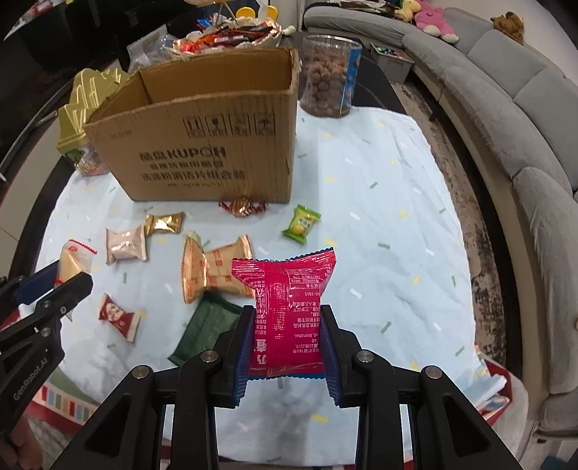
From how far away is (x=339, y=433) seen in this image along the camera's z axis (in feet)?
0.55

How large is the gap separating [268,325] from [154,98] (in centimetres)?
37.2

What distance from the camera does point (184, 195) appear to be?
0.28m

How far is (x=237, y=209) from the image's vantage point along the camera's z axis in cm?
27.0

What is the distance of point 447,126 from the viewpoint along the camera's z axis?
1.02 meters

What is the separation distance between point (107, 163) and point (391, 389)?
0.33 m

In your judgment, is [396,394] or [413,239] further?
[413,239]

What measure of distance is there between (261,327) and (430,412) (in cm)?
7.5

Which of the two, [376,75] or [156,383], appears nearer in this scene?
[156,383]

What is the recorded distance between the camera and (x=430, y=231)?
0.27 meters

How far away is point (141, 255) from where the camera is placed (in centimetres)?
24.8

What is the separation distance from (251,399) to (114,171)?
306 mm

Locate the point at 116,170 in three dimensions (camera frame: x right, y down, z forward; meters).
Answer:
(-0.215, -0.084, 0.228)

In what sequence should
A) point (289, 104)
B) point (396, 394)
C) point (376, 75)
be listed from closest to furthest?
point (396, 394) → point (289, 104) → point (376, 75)

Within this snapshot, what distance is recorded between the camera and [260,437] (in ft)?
0.54

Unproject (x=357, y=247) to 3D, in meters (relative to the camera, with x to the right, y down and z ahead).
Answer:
(0.079, 0.014, 0.262)

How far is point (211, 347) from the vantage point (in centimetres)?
20.2

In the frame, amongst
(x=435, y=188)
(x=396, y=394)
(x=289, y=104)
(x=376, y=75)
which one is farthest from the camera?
(x=376, y=75)

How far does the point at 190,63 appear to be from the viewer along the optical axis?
236 mm

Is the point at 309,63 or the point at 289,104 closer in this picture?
the point at 289,104

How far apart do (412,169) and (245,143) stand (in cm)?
26.4

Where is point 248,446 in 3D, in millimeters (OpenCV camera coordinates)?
(-40, 207, 159)

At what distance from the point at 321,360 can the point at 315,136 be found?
13.18 inches
